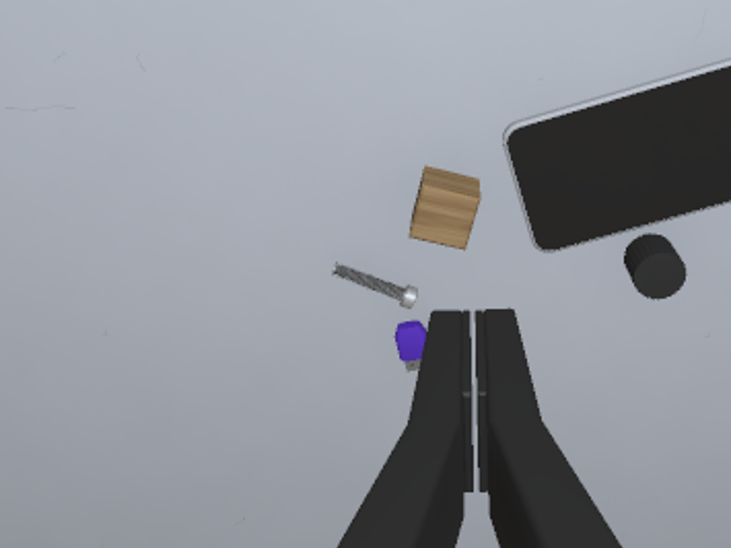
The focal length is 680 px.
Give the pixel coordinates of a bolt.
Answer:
(379, 285)

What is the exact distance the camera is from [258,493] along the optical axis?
1.560 feet

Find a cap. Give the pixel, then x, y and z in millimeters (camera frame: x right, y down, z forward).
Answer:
[655,266], at (153, -4, 337)

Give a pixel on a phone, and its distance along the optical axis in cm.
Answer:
(666, 147), 32.0 cm

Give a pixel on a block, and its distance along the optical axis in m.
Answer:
[445, 209], 0.329 m

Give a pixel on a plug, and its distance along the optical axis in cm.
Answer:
(410,343), 39.3 cm

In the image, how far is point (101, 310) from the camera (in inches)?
16.44

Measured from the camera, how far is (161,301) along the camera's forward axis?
0.410 m

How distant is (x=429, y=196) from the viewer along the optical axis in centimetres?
32.7

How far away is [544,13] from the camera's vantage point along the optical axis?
0.998ft

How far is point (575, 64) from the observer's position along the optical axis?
0.314 meters
